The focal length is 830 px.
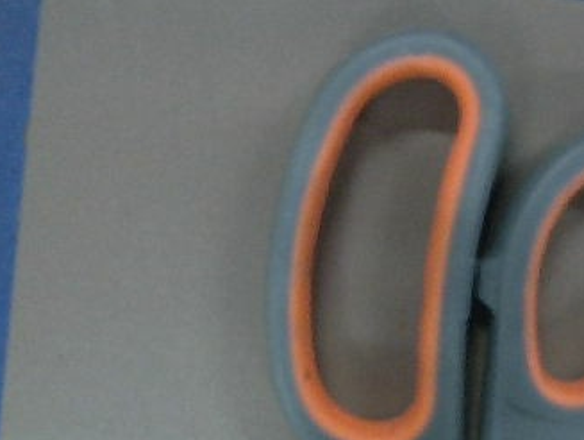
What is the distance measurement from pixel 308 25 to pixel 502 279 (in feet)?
0.175

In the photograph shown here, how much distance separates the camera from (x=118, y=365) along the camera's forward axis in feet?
0.489

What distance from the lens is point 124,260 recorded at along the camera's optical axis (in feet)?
0.485

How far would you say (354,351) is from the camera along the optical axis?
140mm

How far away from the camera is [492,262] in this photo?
130mm

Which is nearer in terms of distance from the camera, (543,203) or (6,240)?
(543,203)

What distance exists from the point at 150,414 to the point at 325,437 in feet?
0.110

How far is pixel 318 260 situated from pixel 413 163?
23mm

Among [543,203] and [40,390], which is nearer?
[543,203]

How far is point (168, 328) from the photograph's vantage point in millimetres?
148

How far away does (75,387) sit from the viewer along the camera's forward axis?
0.150m

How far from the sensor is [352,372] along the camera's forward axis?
0.459 ft

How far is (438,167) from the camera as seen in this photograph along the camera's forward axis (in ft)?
0.445

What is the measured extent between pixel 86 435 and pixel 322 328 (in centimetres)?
4.7

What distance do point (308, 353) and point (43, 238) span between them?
1.97 inches

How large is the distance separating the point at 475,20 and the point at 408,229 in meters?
0.037

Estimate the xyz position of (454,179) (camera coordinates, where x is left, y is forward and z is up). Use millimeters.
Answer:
(-26, 132, 7)

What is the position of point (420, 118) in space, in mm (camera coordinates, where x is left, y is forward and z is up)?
(-21, 136, 17)

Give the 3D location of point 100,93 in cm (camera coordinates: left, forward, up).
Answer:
(3.2, 14.7, 2.1)

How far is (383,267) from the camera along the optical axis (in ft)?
0.453
